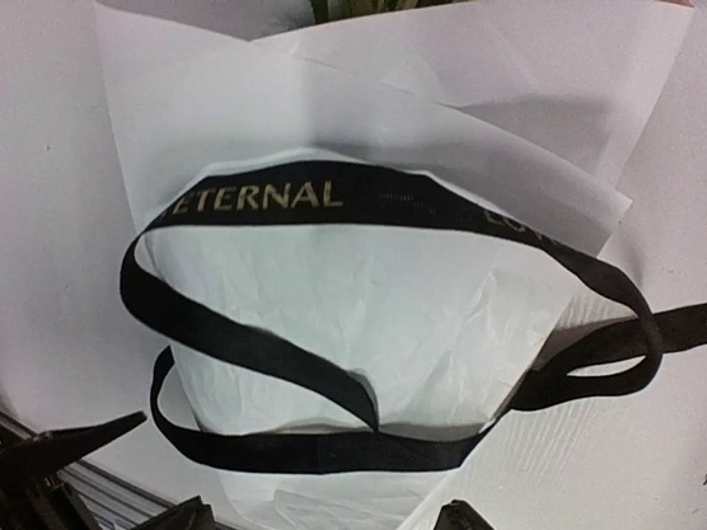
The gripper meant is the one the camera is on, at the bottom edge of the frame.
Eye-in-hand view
lateral and vertical TCP move to the paper seen at x=346, y=292: 0.8 cm to the right, 1.0 cm up
the paper seen at x=346, y=292 ahead of fingertips along the tool axis: 10.7 cm
